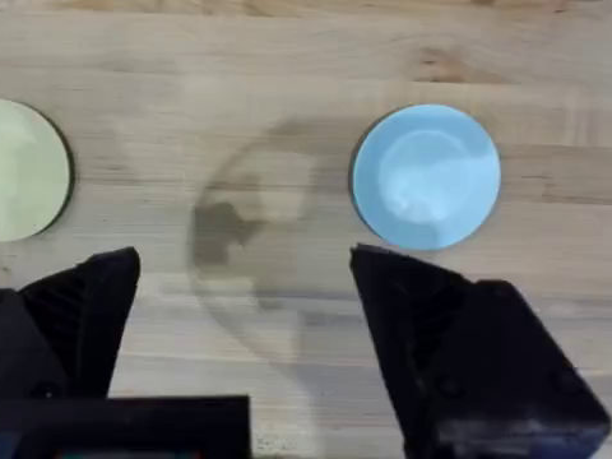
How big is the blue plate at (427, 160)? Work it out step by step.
Actual size: about 11.5 cm
Opposite edges: (352, 177), (500, 177)
Size in pixels = 500 - 352 = 148 px
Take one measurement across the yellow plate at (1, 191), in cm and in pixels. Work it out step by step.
Actual size: about 11.6 cm
Opposite edges: (0, 99), (4, 241)
Size in pixels = sqrt((4 - 0)^2 + (241 - 99)^2) = 142 px
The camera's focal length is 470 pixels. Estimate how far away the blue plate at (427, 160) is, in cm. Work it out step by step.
Distance = focal length * actual size / size in pixels = 470 * 11.5 / 148 = 36.5 cm
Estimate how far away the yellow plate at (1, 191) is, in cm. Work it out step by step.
Distance = focal length * actual size / size in pixels = 470 * 11.6 / 142 = 38.4 cm
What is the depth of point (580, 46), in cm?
36.1
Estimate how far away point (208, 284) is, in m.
0.391
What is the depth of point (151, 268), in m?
0.390
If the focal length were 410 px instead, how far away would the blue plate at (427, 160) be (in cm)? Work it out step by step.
Distance = focal length * actual size / size in pixels = 410 * 11.5 / 148 = 31.9 cm
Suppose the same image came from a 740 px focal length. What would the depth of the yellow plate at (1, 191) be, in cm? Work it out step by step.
Distance = focal length * actual size / size in pixels = 740 * 11.6 / 142 = 60.5 cm
